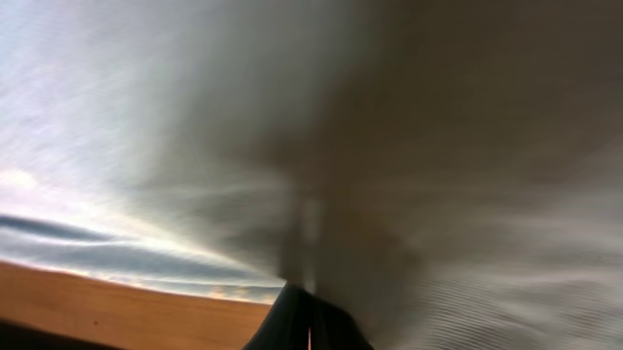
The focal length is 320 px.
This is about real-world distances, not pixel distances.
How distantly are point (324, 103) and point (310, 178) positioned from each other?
2.1 cm

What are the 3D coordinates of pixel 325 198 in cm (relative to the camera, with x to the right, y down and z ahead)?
(0.5, 0.7, 8.5)

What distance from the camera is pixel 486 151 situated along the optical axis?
0.226 ft

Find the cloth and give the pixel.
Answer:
(389, 146)

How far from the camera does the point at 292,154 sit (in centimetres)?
8.1

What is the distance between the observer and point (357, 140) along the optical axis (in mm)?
75

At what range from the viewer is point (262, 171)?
8.6 centimetres

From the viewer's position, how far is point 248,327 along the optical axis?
0.478ft

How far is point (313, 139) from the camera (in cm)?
7.7

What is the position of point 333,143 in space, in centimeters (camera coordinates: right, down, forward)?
(0.6, -0.7, 7.7)

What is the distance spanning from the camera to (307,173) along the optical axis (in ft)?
0.27

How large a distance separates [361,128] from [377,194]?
18 mm

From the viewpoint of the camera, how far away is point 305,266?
0.329ft
